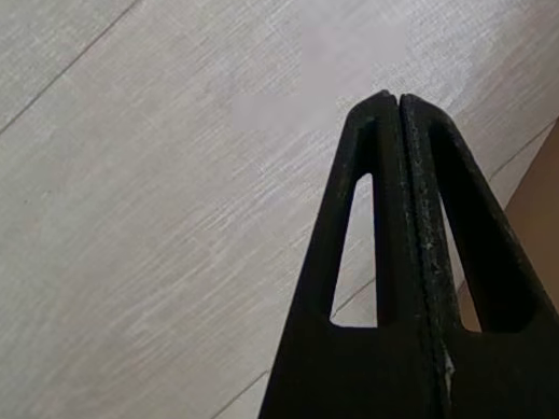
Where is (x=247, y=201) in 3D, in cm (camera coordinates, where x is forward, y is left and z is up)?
(42.2, 1.9, 0.5)

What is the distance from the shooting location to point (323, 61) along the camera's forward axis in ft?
1.274

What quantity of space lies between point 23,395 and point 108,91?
0.680 feet

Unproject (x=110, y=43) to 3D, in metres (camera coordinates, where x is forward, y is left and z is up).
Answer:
(0.377, 0.090, 0.090)

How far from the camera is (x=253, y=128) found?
40.4 cm

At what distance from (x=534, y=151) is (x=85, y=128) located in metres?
0.265

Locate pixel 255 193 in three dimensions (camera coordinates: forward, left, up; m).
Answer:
(0.420, 0.014, 0.010)

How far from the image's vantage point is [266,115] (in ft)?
1.314

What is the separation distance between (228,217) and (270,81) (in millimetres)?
87

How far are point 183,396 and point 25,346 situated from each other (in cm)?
10.4

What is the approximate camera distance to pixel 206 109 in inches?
15.62

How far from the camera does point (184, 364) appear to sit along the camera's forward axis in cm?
46.6

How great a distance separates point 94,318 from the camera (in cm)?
44.5

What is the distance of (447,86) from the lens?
395mm

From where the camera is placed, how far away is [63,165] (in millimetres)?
403

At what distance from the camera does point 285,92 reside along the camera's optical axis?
0.395 meters

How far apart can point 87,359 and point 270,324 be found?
0.380 feet

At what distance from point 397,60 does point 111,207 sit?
18.6 cm
